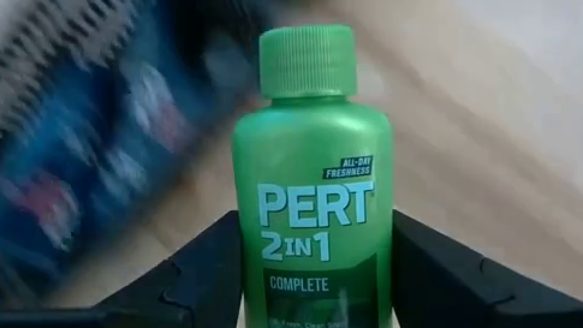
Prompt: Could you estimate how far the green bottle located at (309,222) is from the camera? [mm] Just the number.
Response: 82

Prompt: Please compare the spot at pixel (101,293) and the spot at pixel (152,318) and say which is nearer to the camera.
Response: spot at pixel (152,318)

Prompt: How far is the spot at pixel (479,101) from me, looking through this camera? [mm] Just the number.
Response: 175

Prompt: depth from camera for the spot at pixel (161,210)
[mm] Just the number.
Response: 207

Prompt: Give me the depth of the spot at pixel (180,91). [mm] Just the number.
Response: 185

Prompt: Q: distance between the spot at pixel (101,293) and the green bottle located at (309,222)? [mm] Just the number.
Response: 178

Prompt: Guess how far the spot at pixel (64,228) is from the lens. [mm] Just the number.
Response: 177

